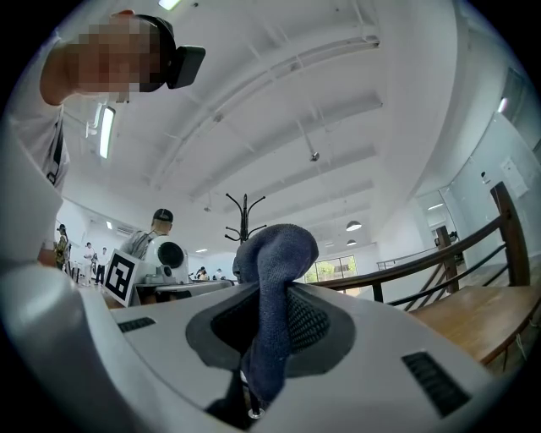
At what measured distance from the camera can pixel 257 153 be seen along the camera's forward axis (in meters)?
3.396

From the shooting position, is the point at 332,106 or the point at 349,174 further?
the point at 349,174

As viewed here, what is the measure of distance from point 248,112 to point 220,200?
12.061 feet

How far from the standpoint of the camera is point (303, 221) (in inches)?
284.26

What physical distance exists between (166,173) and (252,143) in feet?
9.207

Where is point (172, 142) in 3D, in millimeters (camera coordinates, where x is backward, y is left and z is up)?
(-2417, 2495, 1893)

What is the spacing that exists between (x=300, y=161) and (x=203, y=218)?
5.167 m

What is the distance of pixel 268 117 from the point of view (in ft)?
8.353

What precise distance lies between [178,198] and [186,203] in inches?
16.05

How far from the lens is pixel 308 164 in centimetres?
393.3

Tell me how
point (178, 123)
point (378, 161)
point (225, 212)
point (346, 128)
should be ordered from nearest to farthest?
point (178, 123) < point (346, 128) < point (378, 161) < point (225, 212)

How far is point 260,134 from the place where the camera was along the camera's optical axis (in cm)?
293.4

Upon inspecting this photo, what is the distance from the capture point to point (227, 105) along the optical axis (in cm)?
202.3

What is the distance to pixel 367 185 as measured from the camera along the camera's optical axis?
4748 millimetres

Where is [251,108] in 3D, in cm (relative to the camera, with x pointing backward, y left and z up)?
(-230.3, 46.9, 243.4)

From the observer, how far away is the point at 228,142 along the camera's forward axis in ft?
9.897

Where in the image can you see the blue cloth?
(274, 253)

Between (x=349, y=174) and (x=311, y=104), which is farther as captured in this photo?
(x=349, y=174)
